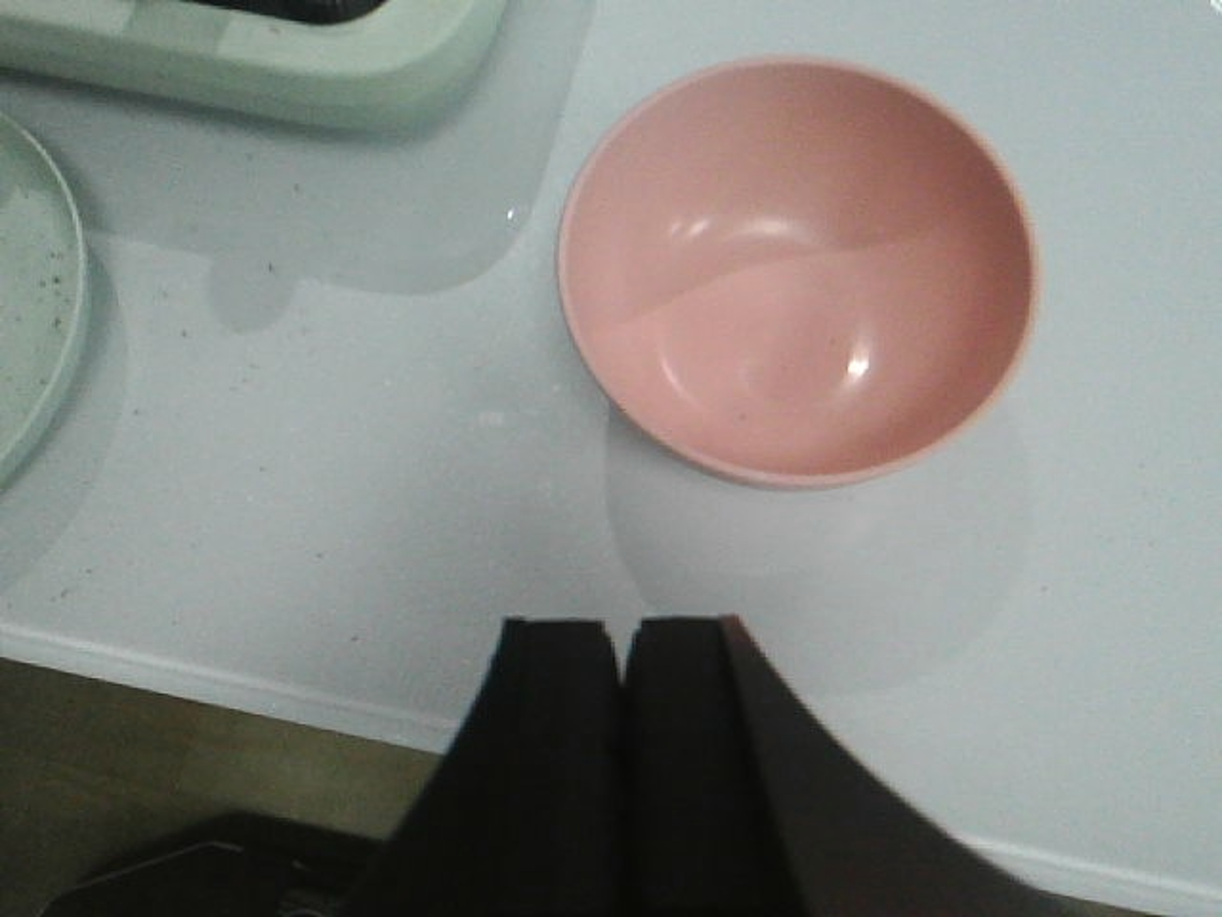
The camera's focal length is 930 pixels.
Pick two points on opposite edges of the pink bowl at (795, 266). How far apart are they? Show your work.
Physical size ≈ 13.1 cm
Opposite edges: (608, 395), (983, 145)
Size in pixels = √((983 - 608)² + (395 - 145)²) = 451 px
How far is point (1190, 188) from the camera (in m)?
0.332
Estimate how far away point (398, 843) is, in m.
0.072
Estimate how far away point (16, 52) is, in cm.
31.8
